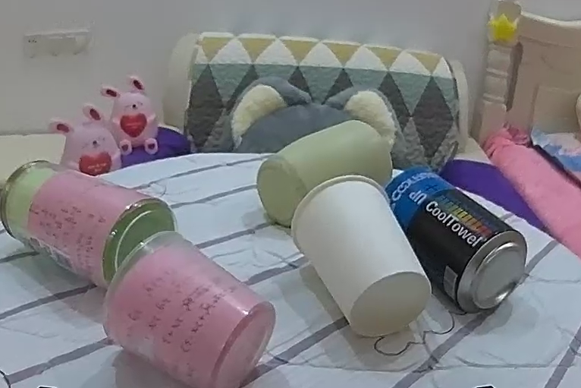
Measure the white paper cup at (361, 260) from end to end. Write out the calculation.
Physical span: about 10.4 cm
Opposite edges: (323, 183), (395, 330)
Apparent span = sqrt((395 - 323)^2 + (330 - 183)^2) = 164 px
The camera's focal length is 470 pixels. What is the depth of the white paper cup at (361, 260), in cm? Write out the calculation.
Distance = focal length * physical span / apparent span = 470 * 10.4 / 164 = 29.8 cm
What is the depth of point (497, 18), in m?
0.991
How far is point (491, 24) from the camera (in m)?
1.012
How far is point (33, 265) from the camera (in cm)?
31.9
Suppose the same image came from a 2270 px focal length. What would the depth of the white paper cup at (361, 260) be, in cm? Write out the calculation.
Distance = focal length * physical span / apparent span = 2270 * 10.4 / 164 = 144.0 cm
